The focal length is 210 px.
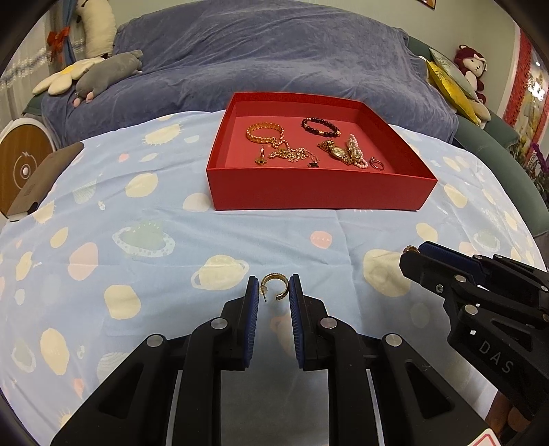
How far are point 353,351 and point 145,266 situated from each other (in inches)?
6.55

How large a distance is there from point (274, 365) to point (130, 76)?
4.404 ft

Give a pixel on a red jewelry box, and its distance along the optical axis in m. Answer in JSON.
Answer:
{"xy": [319, 192], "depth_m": 0.190}

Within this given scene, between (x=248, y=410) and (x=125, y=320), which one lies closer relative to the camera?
(x=248, y=410)

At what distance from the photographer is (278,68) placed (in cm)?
68.3

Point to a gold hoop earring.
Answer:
[275, 287]

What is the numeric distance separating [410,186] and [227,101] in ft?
2.393

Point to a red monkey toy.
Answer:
(470,69)

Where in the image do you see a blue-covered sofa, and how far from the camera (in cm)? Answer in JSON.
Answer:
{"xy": [275, 58], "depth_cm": 81.1}

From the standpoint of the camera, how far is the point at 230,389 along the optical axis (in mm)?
106

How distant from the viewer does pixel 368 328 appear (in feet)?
0.451

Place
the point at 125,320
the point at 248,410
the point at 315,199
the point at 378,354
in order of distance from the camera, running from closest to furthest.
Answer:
the point at 378,354 → the point at 248,410 → the point at 125,320 → the point at 315,199

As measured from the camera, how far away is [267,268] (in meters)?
0.166

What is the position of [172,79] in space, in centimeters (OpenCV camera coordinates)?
(-41.9, -61.3, 62.4)

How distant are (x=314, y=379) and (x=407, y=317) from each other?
93mm

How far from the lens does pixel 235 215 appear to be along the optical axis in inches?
7.76

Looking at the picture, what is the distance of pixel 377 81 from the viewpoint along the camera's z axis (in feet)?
2.473

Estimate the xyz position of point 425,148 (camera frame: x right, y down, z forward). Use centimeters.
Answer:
(32.5, -17.8, 35.2)

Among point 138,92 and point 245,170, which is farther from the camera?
point 138,92

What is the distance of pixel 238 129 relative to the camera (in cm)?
30.7

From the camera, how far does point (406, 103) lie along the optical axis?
0.713 meters
